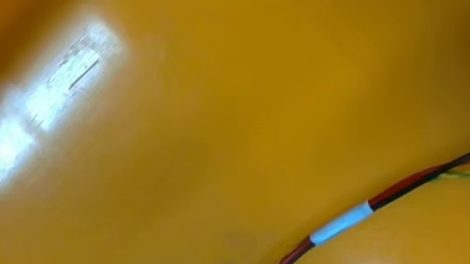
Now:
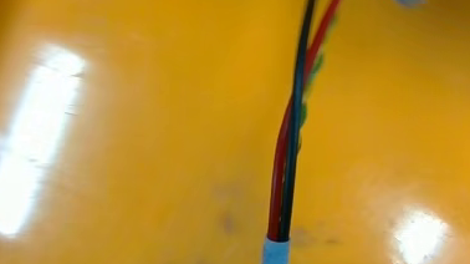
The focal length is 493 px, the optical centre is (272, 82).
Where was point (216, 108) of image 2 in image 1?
[257, 154]
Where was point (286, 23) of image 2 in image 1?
[361, 89]
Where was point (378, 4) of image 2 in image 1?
[465, 100]
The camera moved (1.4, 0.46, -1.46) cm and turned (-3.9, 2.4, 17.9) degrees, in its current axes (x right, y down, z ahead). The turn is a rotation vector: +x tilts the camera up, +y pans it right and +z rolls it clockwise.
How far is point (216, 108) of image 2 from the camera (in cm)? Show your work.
In image 1: (257, 154)
Lens distortion: small
Without the rotation = (257, 154) rotated by (3.9, -2.4, -17.9) degrees = (254, 125)
Disparity in x = 254 − 216 = 38 px
Pixels from centre = 254 − 272 = -18 px
Depth = (focal length × move right − pixels from centre × move ahead) ÷ disparity = (493 × 1.4 − (-18) × (-1.46)) ÷ 38 = (690.2 − 26.28) ÷ 38 = 663.92 ÷ 38 = 17.5 cm
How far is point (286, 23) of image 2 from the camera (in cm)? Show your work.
In image 1: (361, 89)
Lens distortion: small
Without the rotation = (361, 89) rotated by (3.9, -2.4, -17.9) degrees = (333, 32)
Disparity in x = 333 − 286 = 47 px
Pixels from centre = 333 − 272 = 61 px
Depth = (focal length × move right − pixels from centre × move ahead) ÷ disparity = (493 × 1.4 − 61 × (-1.46)) ÷ 47 = (690.2 − (-89.06)) ÷ 47 = 779.26 ÷ 47 = 16.6 cm
